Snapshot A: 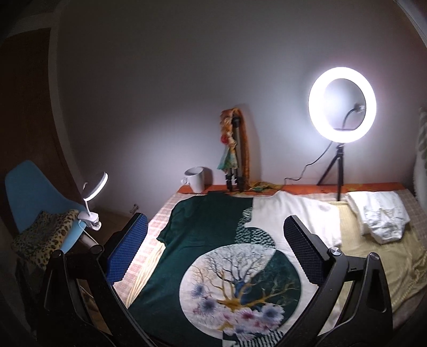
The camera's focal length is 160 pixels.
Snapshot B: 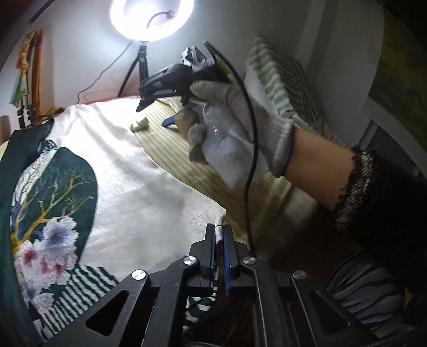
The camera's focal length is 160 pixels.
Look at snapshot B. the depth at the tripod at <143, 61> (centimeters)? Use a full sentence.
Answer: The tripod at <143, 61> is at a depth of 38.1 cm.
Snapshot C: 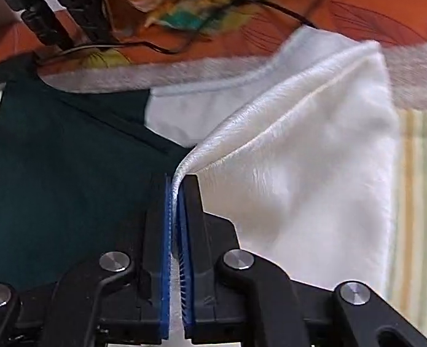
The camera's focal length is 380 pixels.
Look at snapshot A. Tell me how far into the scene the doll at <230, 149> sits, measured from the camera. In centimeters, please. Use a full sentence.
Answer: Measured from the camera, the doll at <230, 149> is 59.6 cm away.
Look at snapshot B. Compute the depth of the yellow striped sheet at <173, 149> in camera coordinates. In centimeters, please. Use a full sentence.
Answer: Along the camera's viewing axis, the yellow striped sheet at <173, 149> is 25.4 cm out.
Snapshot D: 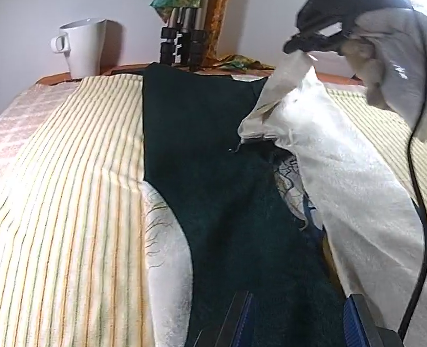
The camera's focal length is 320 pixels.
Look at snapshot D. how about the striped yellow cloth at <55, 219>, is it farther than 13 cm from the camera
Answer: Yes.
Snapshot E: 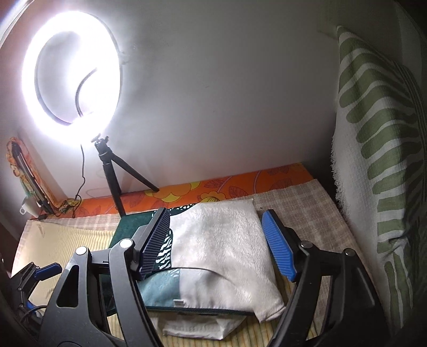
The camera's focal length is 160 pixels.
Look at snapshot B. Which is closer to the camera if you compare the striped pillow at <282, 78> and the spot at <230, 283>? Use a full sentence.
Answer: Checking the striped pillow at <282, 78> against the spot at <230, 283>, the one with less depth is the spot at <230, 283>.
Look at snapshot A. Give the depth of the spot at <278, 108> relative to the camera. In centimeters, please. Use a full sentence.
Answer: The estimated depth of the spot at <278, 108> from the camera is 52.7 cm.
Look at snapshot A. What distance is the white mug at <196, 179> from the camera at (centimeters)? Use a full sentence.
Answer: The distance between the camera and the white mug at <196, 179> comes out to 69.5 cm.
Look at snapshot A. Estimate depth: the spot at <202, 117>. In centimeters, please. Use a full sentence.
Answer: In camera coordinates, the spot at <202, 117> has a depth of 63.9 cm.
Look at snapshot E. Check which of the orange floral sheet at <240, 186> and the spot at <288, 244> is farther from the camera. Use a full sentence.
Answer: Comparing the spot at <288, 244> and the orange floral sheet at <240, 186>, the more distant object is the orange floral sheet at <240, 186>.
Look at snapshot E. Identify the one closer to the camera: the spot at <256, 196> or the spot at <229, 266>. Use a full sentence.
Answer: Between the spot at <229, 266> and the spot at <256, 196>, the nearer to the camera turns out to be the spot at <229, 266>.
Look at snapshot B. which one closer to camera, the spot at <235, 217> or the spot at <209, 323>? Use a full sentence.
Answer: In the comparison between the spot at <235, 217> and the spot at <209, 323>, the closer to the camera is the spot at <209, 323>.
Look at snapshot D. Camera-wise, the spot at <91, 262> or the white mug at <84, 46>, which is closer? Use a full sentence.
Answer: Of the spot at <91, 262> and the white mug at <84, 46>, nearest the camera position is the spot at <91, 262>.
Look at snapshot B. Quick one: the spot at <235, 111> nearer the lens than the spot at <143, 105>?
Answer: Yes.
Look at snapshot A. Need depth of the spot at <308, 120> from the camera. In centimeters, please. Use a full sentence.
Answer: The distance between the camera and the spot at <308, 120> comes out to 50.5 cm.
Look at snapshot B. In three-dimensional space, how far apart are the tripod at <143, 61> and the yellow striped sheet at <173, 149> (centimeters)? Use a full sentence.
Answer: Between the tripod at <143, 61> and the yellow striped sheet at <173, 149>, the distance is 40.0 cm.
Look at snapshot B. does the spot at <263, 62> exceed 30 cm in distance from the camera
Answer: Yes.
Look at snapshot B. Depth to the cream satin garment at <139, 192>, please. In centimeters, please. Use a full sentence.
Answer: The distance between the camera and the cream satin garment at <139, 192> comes out to 16.8 cm.
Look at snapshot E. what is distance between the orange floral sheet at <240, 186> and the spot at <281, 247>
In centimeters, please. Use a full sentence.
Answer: The spot at <281, 247> lies at a distance from the orange floral sheet at <240, 186> of about 33.3 cm.
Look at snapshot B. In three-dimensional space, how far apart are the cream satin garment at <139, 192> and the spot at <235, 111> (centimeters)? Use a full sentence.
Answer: The distance of the cream satin garment at <139, 192> from the spot at <235, 111> is about 13.8 cm.
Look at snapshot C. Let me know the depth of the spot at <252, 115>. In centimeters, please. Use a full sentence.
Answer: The z-distance from the camera to the spot at <252, 115> is 16.9 cm.
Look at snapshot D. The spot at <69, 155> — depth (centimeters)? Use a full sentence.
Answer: The distance between the lens and the spot at <69, 155> is 31.4 cm.
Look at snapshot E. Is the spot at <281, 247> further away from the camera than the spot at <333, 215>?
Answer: No.
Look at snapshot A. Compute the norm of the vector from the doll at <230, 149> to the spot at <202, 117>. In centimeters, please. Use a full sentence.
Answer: A string stretched from the doll at <230, 149> to the spot at <202, 117> would measure 17.7 cm.
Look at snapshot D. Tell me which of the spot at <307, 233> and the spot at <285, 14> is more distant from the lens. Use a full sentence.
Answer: Between the spot at <307, 233> and the spot at <285, 14>, the more distant from the lens is the spot at <285, 14>.
